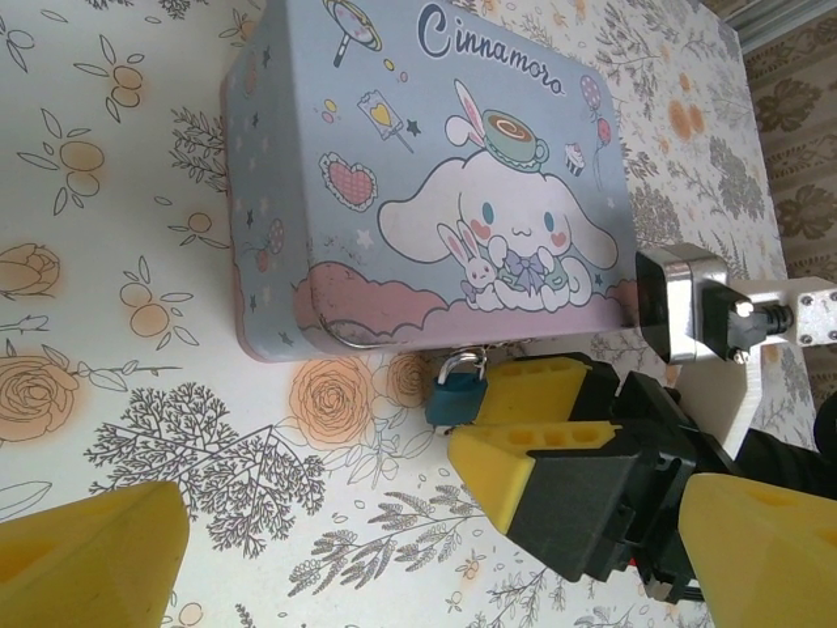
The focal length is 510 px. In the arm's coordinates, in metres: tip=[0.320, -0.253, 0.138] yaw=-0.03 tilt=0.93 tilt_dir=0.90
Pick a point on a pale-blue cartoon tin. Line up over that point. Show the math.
Pale-blue cartoon tin: pixel (392, 170)
Going straight down, the gripper lands at: (226, 475)
Offset right in the image: about 0.019 m
Offset up in the image: about 0.094 m
Image right, in the arm's axes = (cos(yaw), sin(yaw)) = (cos(-0.03), sin(-0.03)) = (1.000, -0.030)
Image up, in the arm's axes = (-sin(yaw), cos(yaw)) = (0.030, 1.000)
Move = offset right * image right + offset up * image up = 0.019 * (1.000, -0.030) + 0.094 * (0.030, 1.000) = (0.022, 0.093) m
Target = tip + move = (0.320, -0.253) + (0.022, 0.093) = (0.342, -0.160) m
Length of the move = sqrt(0.022^2 + 0.093^2) = 0.096 m
Lined up before moving (within 0.02 m)? 0.096 >= 0.02, so no
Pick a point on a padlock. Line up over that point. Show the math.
Padlock: pixel (455, 395)
Going straight down, the gripper lands at: (226, 475)
Offset right in the image: about 0.087 m
Offset up in the image: about 0.031 m
Image right, in the arm's axes = (cos(yaw), sin(yaw)) = (cos(-0.03), sin(-0.03)) = (1.000, -0.030)
Image up, in the arm's axes = (-sin(yaw), cos(yaw)) = (0.030, 1.000)
Move = offset right * image right + offset up * image up = 0.087 * (1.000, -0.030) + 0.031 * (0.030, 1.000) = (0.088, 0.028) m
Target = tip + move = (0.320, -0.253) + (0.088, 0.028) = (0.408, -0.225) m
Length of the move = sqrt(0.088^2 + 0.028^2) = 0.092 m
Lined up before moving (within 0.02 m)? 0.092 >= 0.02, so no
